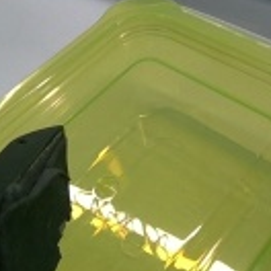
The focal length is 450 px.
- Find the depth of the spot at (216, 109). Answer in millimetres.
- Roughly 207mm
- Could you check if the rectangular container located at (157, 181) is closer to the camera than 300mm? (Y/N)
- Y
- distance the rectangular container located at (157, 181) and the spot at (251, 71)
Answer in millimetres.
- Roughly 75mm
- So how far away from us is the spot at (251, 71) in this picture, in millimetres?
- Roughly 215mm
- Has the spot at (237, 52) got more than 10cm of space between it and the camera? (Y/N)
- Y
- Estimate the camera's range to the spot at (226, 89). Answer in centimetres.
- Roughly 21.3cm
